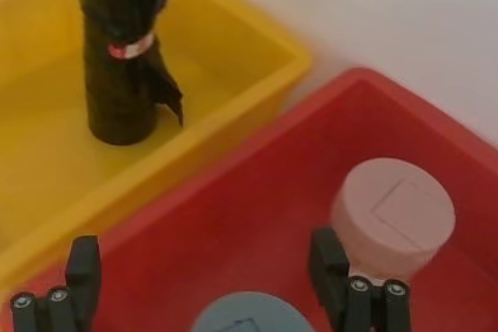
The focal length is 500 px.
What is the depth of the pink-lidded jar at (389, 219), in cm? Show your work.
True span ~ 4.9 cm
Endpoints: (347, 177), (429, 260)
Span in the image = sqrt((429 - 347)**2 + (260 - 177)**2) = 117 px
Distance = focal length * true span / span in the image = 500 * 4.9 / 117 = 20.9 cm
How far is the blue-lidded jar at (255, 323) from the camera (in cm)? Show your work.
True span ~ 4.3 cm
Endpoints: (197, 318), (313, 328)
Span in the image = sqrt((313 - 197)**2 + (328 - 318)**2) = 116 px
Distance = focal length * true span / span in the image = 500 * 4.3 / 116 = 18.5 cm
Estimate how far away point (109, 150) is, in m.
0.331
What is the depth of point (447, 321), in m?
0.266
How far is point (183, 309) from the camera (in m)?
0.265
